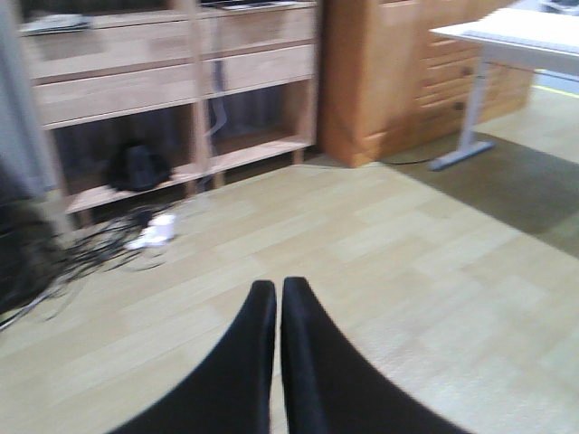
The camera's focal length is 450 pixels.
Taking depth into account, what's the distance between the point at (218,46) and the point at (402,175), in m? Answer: roughly 1.032 m
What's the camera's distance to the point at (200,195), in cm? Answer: I'd say 203.6 cm.
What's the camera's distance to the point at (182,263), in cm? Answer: 161.8 cm, roughly.
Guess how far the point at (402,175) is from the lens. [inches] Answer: Maybe 84.1 in.
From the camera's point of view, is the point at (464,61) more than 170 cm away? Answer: Yep.
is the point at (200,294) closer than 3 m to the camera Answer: Yep.
